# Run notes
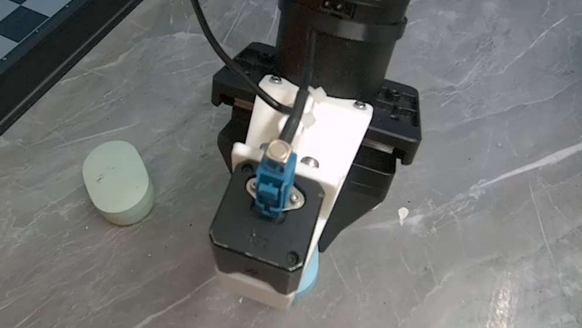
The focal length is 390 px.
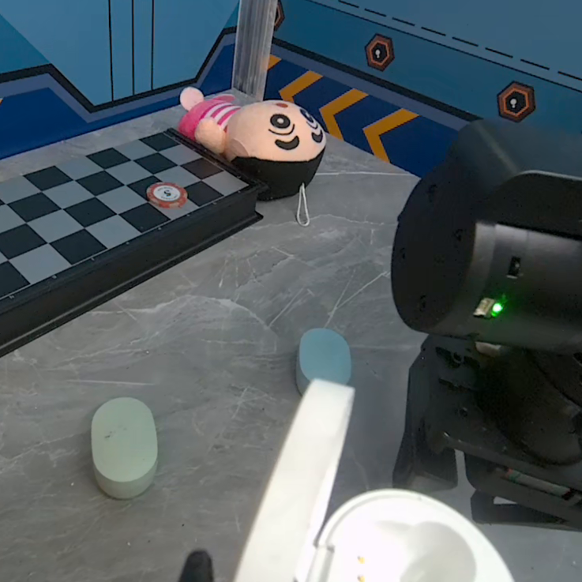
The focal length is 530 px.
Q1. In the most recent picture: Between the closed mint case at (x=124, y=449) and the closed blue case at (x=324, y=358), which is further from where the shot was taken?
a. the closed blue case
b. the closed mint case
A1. a.

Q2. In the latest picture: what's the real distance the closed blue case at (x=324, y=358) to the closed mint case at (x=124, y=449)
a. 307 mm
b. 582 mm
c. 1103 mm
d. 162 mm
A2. d.

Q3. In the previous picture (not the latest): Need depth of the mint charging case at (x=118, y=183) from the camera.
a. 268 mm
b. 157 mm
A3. a.

